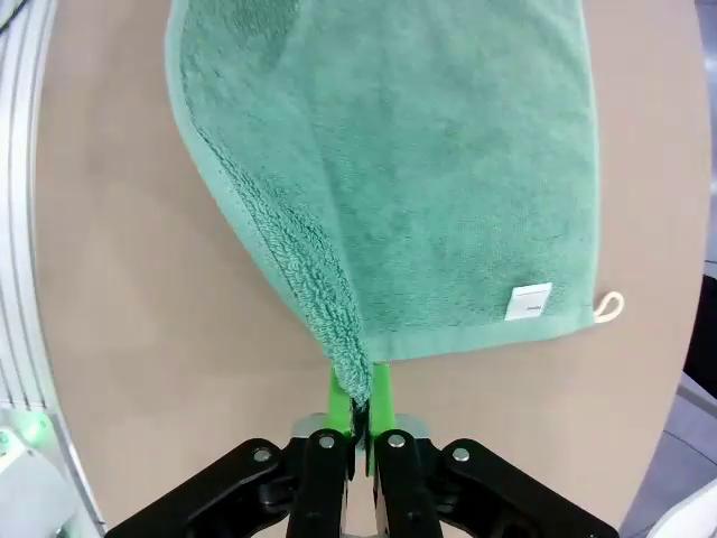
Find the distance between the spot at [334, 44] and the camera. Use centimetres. Its depth is about 20.1 centimetres.
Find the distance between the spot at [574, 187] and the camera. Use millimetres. Around 267 millimetres.
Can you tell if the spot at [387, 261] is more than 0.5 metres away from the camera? no
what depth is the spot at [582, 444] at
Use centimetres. Approximately 32.9 centimetres.
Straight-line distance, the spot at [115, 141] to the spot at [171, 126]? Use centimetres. About 4.0 centimetres, straight-line.
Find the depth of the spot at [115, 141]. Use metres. 0.214 metres, roughly.
